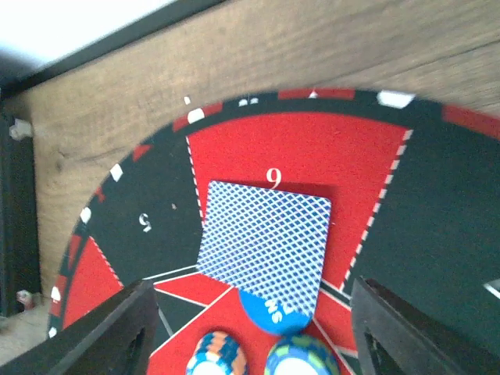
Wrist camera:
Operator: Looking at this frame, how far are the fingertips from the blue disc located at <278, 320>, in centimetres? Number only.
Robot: 9.0
